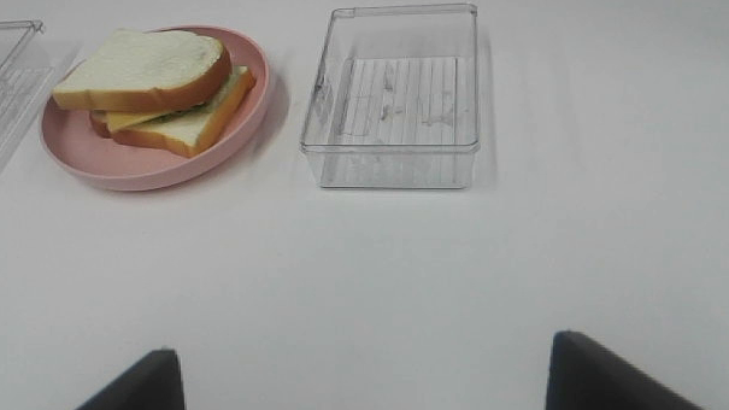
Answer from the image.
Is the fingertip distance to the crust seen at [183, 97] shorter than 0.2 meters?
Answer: no
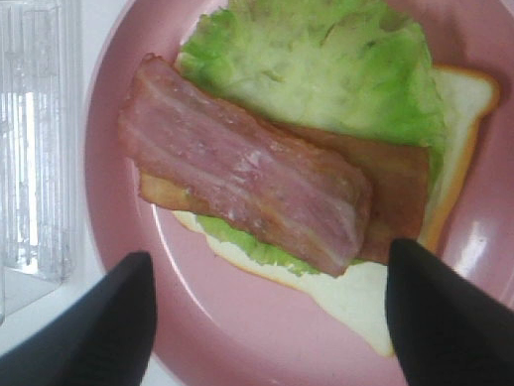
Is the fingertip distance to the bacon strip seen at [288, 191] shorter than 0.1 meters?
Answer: yes
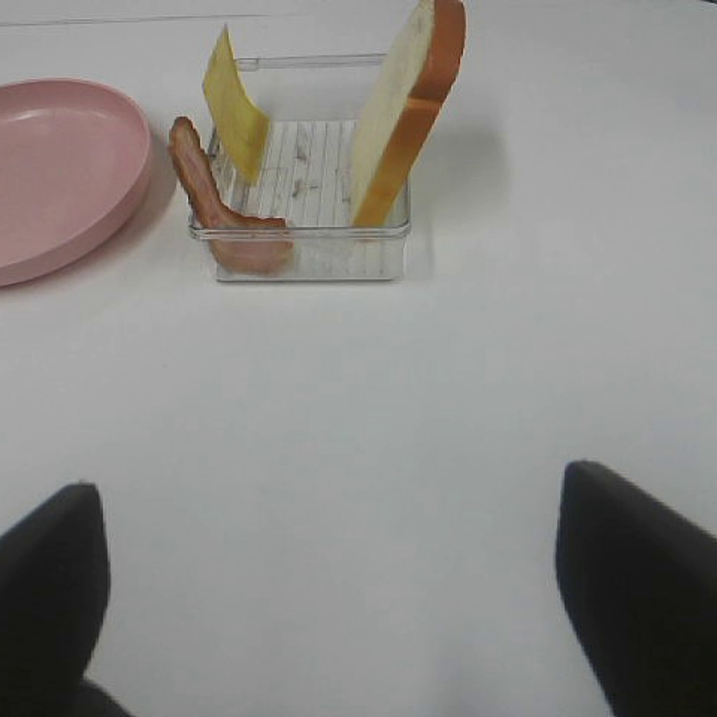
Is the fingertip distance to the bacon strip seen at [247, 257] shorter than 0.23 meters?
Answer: no
